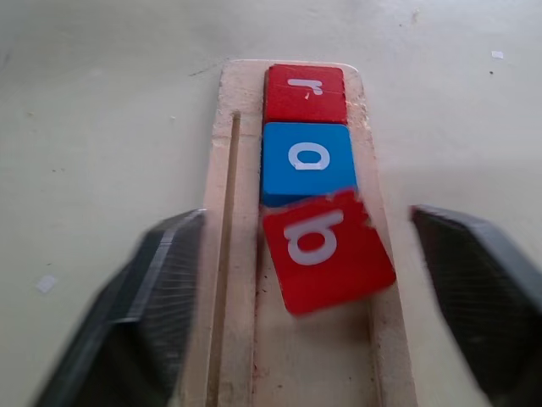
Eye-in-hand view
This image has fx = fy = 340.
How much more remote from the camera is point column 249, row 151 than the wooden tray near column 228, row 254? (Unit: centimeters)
approximately 2.0 cm
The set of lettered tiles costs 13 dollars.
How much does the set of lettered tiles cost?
The set of lettered tiles costs 13 dollars.
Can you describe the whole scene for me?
A pale wooden holder lies on a light, slightly speckled surface, with lettered tiles in its wide channel. Two of the tiles are red and one is blue, and the nearest one is tilted. Blurry dark gripper fingers reach in from both sides.
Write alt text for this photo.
Red and blue lettered tiles sit in a wooden holder between two dark gripper fingers.
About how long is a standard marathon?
A standard marathon is about 42.2 kilometres long.
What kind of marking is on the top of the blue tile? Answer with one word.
Letter
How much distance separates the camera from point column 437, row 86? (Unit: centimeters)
approximately 15.4 cm
